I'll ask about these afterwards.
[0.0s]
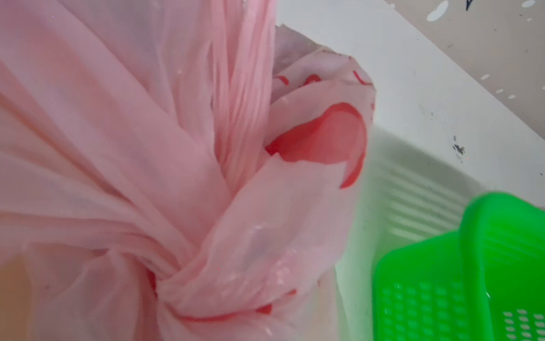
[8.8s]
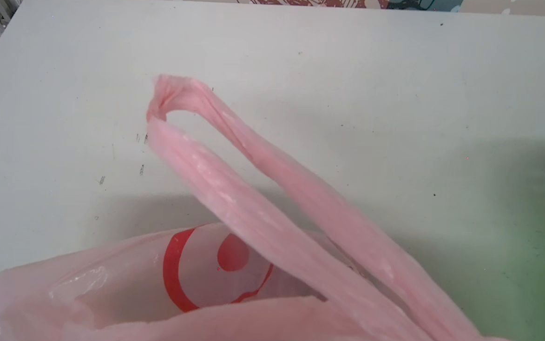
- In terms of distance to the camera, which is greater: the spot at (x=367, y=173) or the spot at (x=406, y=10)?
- The spot at (x=406, y=10)
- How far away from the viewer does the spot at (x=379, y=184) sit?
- 12.4 inches
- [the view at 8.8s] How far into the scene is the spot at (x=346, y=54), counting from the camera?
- 15.8 inches
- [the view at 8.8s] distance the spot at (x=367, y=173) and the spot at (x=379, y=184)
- 0.6 inches
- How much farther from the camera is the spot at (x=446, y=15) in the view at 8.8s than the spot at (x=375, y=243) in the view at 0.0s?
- 5.3 inches
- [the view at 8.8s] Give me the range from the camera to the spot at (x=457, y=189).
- 12.6 inches
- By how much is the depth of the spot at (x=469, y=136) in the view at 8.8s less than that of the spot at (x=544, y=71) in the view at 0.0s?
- 8.5 inches
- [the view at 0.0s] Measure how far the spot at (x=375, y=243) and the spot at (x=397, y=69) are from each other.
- 8.6 inches
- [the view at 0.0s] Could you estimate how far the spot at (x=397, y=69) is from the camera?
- 16.7 inches
